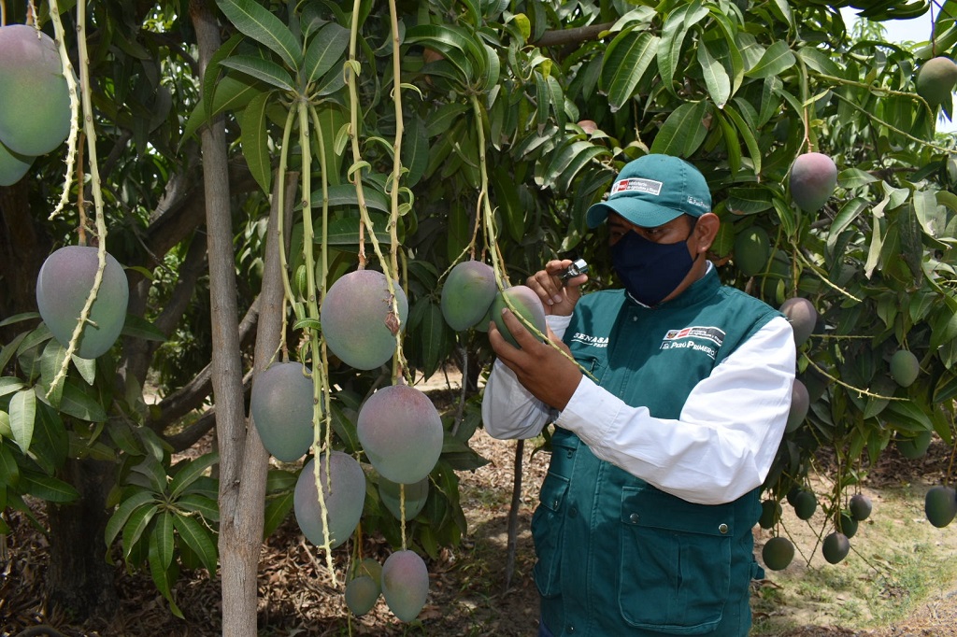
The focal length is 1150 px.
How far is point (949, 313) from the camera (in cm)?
250.9
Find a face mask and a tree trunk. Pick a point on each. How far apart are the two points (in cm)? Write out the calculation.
Face mask: pixel (649, 266), depth: about 216.1 cm
Tree trunk: pixel (81, 547), depth: about 305.8 cm
Difference across the image: about 154.7 cm
Depth difference = 305.8 - 216.1 = 89.7 cm
Distance = sqrt(difference across the image^2 + depth difference^2) = sqrt(154.7^2 + 89.7^2) = 178.8 cm
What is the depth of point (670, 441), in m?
1.94
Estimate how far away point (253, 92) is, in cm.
176.4
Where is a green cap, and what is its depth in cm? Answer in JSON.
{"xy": [654, 192], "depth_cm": 209.8}
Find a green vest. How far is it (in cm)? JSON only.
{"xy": [627, 516], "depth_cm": 209.0}
